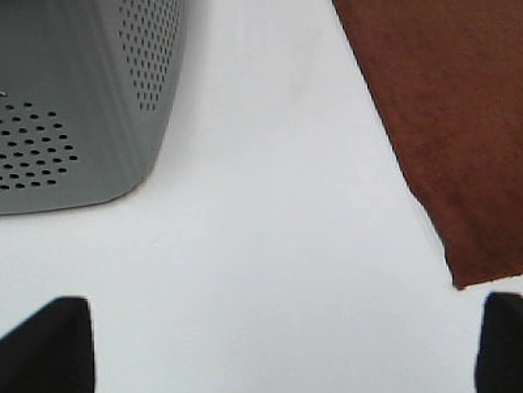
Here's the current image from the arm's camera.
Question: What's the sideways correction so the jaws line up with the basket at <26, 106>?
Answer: 14.7 centimetres left.

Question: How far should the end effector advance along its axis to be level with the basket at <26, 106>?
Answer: 26.9 centimetres.

